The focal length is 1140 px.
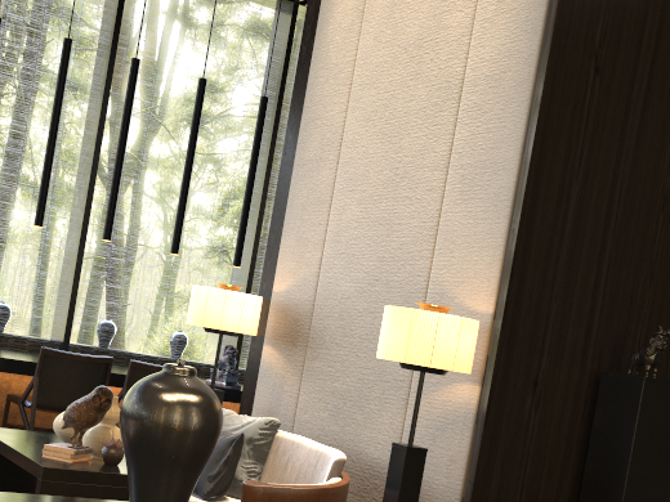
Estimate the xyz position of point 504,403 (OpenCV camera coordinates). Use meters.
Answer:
(0.67, 0.60, 4.47)

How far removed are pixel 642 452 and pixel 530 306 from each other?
733 mm

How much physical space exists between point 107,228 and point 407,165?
3273 millimetres

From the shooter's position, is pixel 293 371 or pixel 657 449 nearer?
pixel 657 449

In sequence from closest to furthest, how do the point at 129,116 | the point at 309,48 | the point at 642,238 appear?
1. the point at 642,238
2. the point at 309,48
3. the point at 129,116

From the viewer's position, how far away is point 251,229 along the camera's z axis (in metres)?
9.90

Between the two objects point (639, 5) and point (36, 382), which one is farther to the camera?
point (36, 382)

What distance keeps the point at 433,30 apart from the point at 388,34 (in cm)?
39

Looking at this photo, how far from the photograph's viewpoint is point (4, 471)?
500 cm

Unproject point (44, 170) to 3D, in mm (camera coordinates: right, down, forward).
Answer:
(-1930, -525, 7729)

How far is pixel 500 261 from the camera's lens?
15.0 ft

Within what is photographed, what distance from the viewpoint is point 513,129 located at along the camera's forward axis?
468cm

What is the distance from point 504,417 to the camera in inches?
176

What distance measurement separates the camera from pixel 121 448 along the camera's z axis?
4433 millimetres

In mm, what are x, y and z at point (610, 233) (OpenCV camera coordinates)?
(1135, -69, 4732)

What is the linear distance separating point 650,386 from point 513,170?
102cm

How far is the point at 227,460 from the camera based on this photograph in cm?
504

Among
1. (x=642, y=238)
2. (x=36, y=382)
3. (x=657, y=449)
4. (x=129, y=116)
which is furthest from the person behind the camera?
(x=129, y=116)

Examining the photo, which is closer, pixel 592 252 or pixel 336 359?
pixel 592 252

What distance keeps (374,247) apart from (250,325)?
910mm

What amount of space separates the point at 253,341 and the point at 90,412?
198 cm

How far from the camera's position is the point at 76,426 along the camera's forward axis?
4338 mm

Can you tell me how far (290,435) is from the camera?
524 cm
